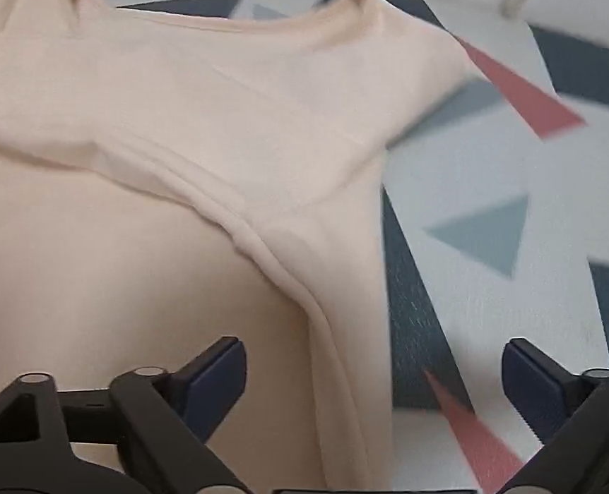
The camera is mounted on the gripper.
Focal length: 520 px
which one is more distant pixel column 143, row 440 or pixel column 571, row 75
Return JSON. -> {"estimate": "pixel column 571, row 75"}
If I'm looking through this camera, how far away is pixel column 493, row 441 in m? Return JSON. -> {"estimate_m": 0.183}
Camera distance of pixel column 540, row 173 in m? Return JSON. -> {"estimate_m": 0.281}
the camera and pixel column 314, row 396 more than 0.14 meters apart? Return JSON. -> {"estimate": true}
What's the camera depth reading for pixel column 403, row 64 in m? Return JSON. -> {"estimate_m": 0.298}
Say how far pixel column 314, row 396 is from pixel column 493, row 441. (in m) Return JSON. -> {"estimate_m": 0.070}
